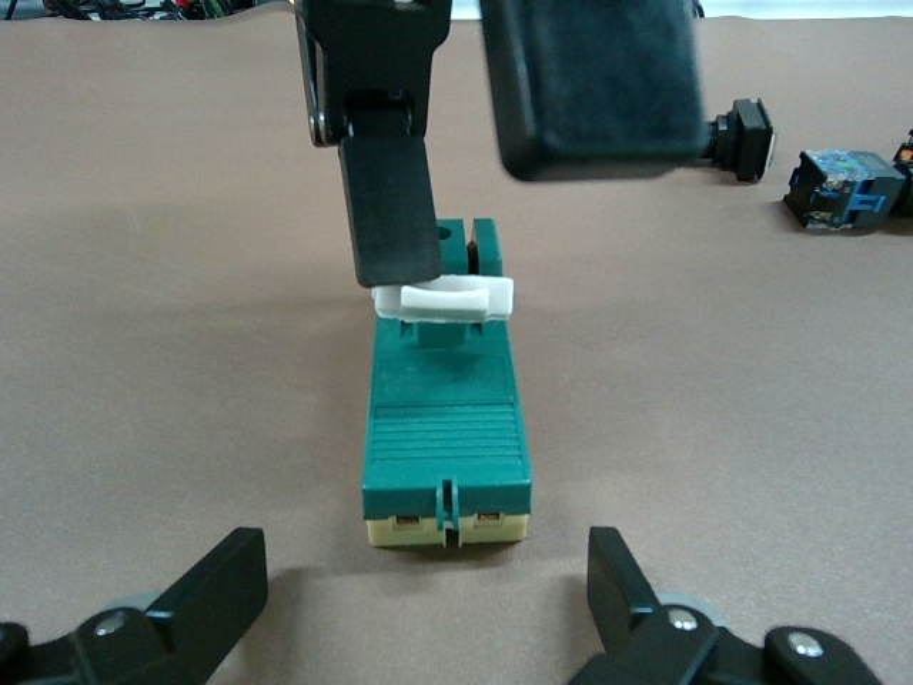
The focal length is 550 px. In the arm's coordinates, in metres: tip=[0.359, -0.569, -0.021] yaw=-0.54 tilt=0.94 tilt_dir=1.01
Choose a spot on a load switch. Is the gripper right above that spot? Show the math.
Load switch: at (447, 428)
Where the gripper would land: (426, 557)
Offset right in the picture: about 0.006 m
Offset up in the picture: about 0.014 m
Picture right, in the arm's axes = (cos(yaw), sin(yaw)) = (cos(-0.54), sin(-0.54)) = (0.858, -0.514)
Picture up, in the arm's axes = (-sin(yaw), cos(yaw)) = (0.514, 0.858)
Move = offset right * picture right + offset up * picture up = 0.006 * (0.858, -0.514) + 0.014 * (0.514, 0.858) = (0.012, 0.009) m
New position = tip + move = (0.359, -0.569) + (0.012, 0.009) = (0.371, -0.560) m
Length of the move = sqrt(0.012^2 + 0.009^2) = 0.015 m
Lined up (within 0.02 m)? 0.015 < 0.02, so yes
